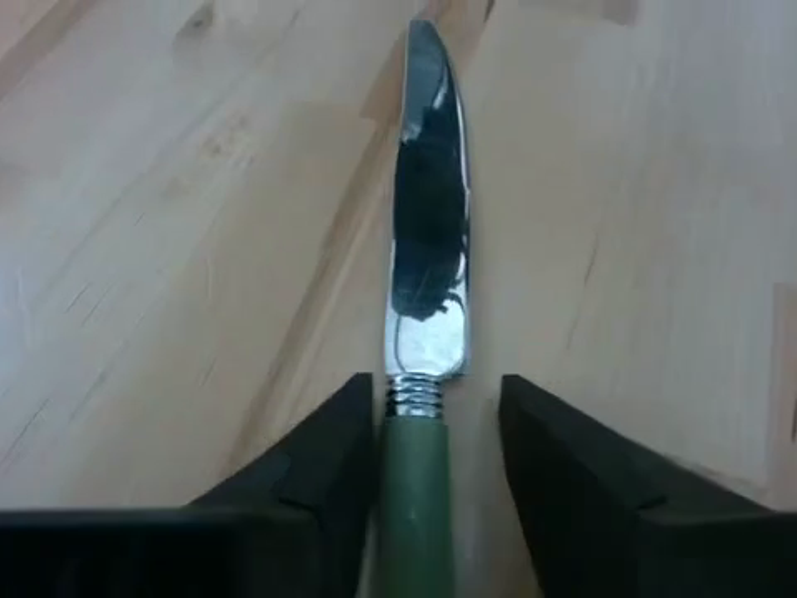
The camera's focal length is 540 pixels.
Question: How far is the knife at [427, 318] displaced sideways from the gripper fingers in metres? Answer in a sentence.
Answer: The left/right displacement of the knife at [427, 318] relative to the tool tip is 0.003 meters to the left.

Question: What is the two-direction offset between the gripper axis and the green handle at [427, 534] in metres? Answer in a sentence.
Answer: Depth aside, aligning with the green handle at [427, 534] needs a move of 0.004 meters to the left and 0.005 meters down.

Question: Estimate depth: the green handle at [427, 534]. (in metres) Answer in a sentence.
Answer: The distance between the camera and the green handle at [427, 534] comes out to 0.082 meters.

